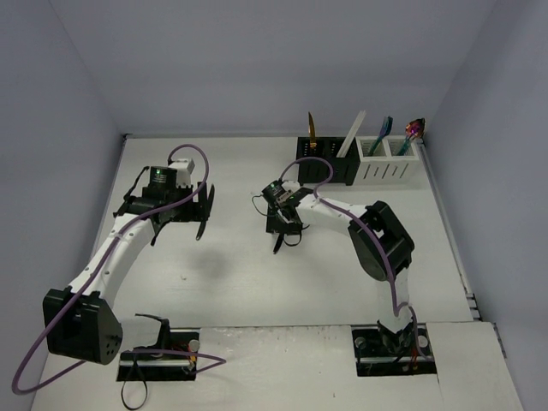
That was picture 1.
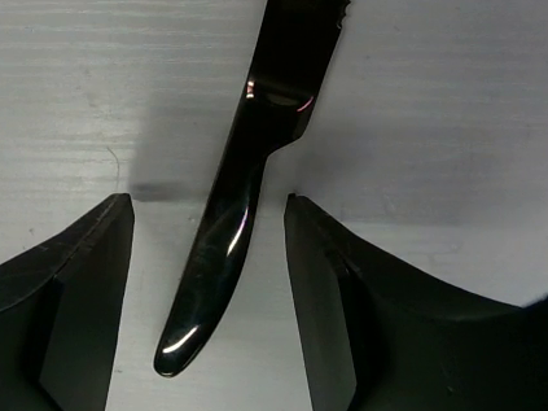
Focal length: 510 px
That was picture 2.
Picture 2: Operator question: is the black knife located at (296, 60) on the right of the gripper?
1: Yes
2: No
1: Yes
